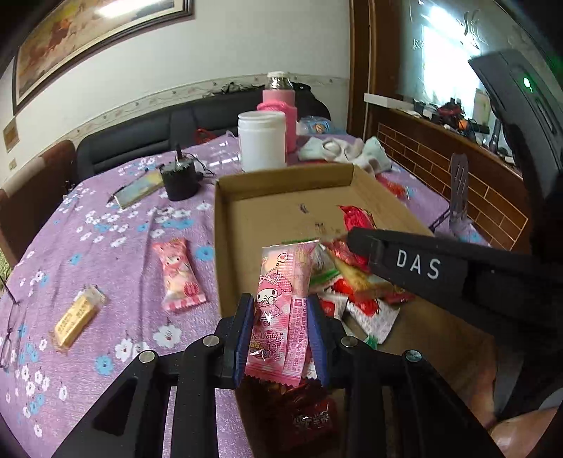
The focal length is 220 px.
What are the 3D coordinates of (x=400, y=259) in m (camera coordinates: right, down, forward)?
(0.039, 0.005, 0.061)

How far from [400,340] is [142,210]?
39.2 centimetres

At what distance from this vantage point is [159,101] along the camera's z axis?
44.65 inches

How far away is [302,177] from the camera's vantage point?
294mm

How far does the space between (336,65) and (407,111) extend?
89.0 cm

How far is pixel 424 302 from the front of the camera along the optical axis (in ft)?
0.557

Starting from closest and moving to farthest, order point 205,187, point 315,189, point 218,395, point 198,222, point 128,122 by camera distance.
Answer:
point 218,395 → point 198,222 → point 315,189 → point 205,187 → point 128,122

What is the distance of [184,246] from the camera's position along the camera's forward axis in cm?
22.5

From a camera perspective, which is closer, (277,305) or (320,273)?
(277,305)

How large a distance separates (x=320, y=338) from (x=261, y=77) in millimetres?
1696

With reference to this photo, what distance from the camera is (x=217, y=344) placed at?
0.250ft

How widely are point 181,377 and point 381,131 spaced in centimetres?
138.3

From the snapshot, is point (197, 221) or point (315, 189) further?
point (315, 189)

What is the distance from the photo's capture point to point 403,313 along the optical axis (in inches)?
6.47

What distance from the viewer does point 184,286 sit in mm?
183

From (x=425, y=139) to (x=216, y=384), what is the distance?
3.569 feet

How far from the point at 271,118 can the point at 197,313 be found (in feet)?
0.994

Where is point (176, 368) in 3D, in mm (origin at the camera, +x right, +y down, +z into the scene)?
(-39, 48, 66)

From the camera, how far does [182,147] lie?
3.795ft

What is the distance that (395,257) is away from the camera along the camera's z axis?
0.210ft

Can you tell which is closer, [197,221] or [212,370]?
[212,370]

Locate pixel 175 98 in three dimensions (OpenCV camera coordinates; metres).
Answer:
(-0.737, -1.034, 1.165)

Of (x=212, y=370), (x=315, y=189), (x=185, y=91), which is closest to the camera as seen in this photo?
(x=212, y=370)
